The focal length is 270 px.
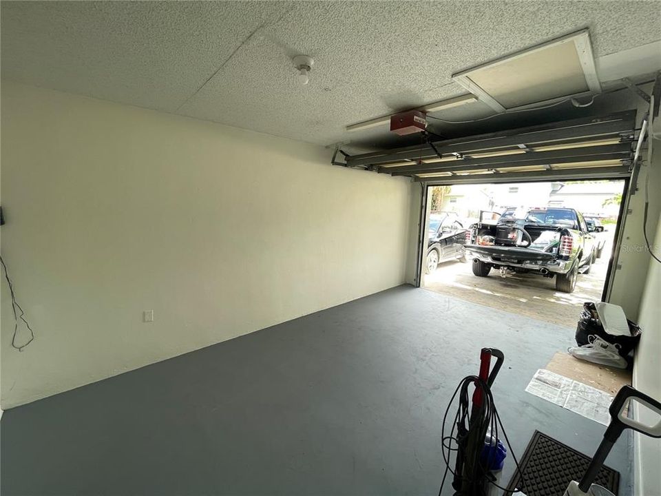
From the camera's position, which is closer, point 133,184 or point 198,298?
point 133,184

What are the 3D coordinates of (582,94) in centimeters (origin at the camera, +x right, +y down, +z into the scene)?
(165, -100, 174)

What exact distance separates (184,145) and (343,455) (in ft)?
9.00

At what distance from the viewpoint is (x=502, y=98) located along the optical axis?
1.88 meters

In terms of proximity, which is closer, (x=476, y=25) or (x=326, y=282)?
(x=476, y=25)

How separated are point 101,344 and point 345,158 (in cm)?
329

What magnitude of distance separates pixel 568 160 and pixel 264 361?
11.6ft

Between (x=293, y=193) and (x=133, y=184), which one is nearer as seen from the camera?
(x=133, y=184)

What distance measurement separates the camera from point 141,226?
2285mm

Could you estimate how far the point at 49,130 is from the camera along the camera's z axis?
1.86m

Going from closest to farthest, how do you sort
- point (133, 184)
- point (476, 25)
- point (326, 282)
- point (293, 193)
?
point (476, 25), point (133, 184), point (293, 193), point (326, 282)

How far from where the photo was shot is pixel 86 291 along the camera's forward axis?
210 centimetres

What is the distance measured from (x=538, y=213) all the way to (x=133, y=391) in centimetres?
786

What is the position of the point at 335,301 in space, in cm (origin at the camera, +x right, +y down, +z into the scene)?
(8, 82, 409)

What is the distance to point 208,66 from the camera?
1.51 meters

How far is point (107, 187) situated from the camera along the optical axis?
2102 mm

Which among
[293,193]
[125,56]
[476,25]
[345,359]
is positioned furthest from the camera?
[293,193]

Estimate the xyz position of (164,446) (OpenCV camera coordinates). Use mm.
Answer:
(-1018, 1221, 1630)

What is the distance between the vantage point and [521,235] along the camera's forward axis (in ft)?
18.9

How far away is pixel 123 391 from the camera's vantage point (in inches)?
82.9

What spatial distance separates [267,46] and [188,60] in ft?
1.59

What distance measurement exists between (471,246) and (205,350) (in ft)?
17.6

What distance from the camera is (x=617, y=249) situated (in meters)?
2.99
